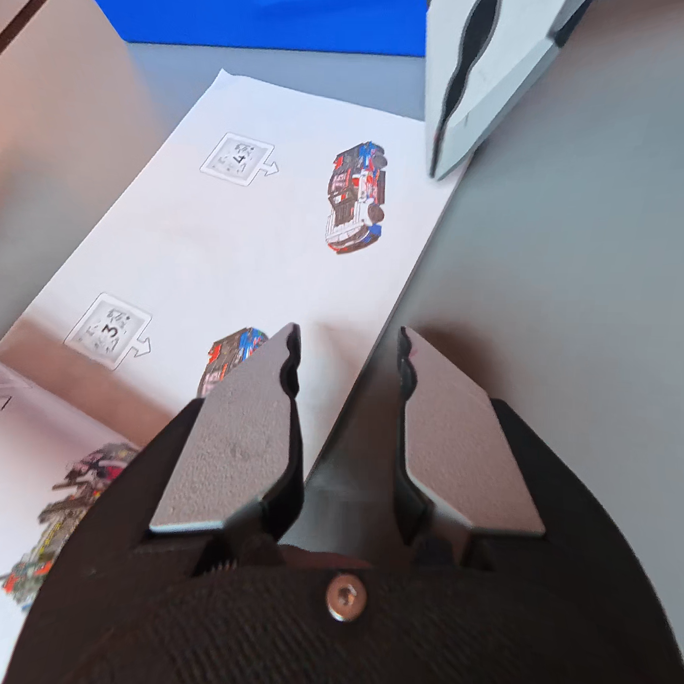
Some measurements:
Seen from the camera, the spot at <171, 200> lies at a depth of 22.5 cm.
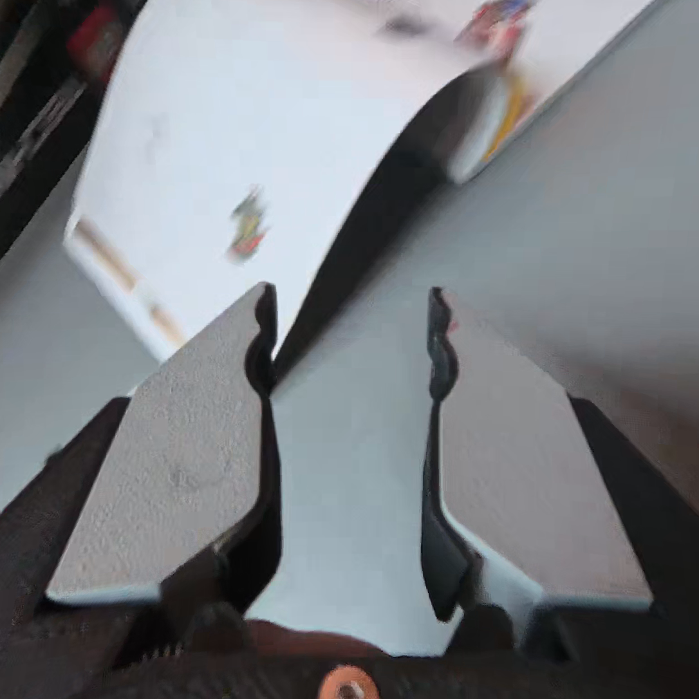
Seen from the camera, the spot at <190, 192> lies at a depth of 26.1 cm.
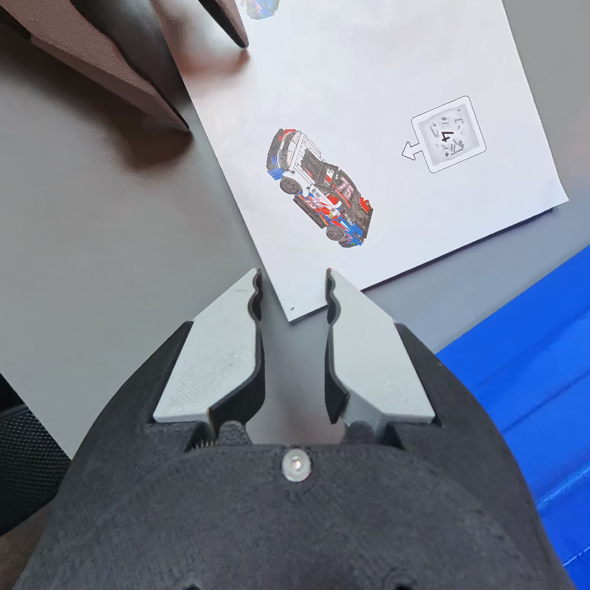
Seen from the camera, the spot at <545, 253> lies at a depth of 16.5 cm.
